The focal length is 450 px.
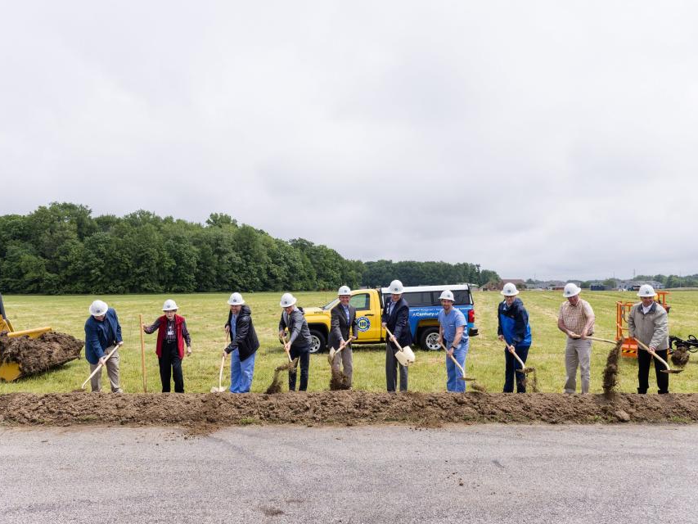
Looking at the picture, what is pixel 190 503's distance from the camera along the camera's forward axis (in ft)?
13.5

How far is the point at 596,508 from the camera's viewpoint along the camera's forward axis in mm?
3993

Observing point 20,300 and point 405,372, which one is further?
point 20,300

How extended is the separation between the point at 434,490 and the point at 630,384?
7045 millimetres

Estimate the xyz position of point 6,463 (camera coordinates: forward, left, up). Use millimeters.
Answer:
(5001, 3801, -2244)

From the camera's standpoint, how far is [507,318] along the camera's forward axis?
770 centimetres

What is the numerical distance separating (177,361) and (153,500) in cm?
369

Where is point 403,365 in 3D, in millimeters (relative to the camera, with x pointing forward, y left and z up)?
(7614, -920, -1746)

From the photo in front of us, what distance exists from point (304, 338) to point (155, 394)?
251 centimetres

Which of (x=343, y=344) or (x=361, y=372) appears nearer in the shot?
(x=343, y=344)

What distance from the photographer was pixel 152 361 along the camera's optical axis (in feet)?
42.0

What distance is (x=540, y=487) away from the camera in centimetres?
441

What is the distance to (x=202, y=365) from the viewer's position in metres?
12.0

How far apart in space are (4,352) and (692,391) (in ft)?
44.6

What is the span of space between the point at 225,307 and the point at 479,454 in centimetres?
3217

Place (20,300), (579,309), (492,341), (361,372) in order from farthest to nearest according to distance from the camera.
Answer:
(20,300) > (492,341) > (361,372) > (579,309)

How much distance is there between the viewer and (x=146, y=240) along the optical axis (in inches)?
2998

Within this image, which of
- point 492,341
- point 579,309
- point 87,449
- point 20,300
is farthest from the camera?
point 20,300

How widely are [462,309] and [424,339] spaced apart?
56.8 inches

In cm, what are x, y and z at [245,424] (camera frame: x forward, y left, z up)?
(635, 146, -229)

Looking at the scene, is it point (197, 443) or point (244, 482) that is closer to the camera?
point (244, 482)

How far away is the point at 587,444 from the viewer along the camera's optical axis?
5565 millimetres

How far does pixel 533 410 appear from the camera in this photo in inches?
256
